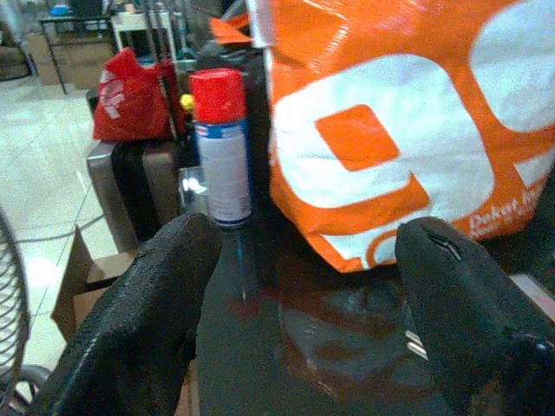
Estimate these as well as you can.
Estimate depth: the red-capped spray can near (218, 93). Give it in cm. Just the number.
35.4
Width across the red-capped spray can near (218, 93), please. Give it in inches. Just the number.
2.1
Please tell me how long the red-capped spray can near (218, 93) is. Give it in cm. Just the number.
18.4
